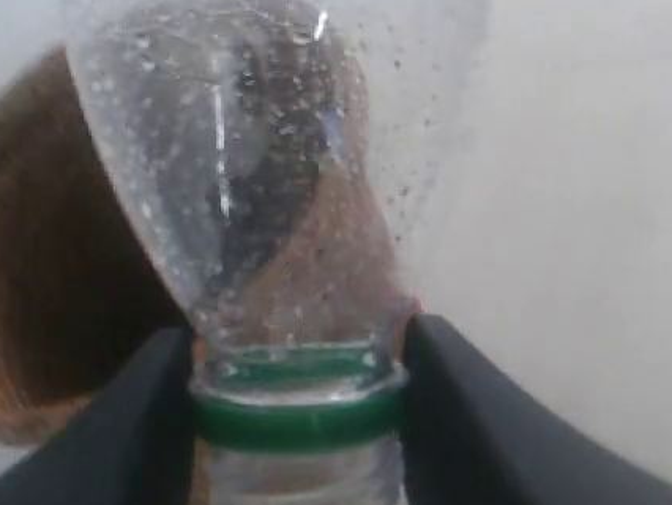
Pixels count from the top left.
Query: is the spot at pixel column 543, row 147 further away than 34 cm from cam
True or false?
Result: true
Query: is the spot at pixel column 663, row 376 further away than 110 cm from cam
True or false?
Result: false
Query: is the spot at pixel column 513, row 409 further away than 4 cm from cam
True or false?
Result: true
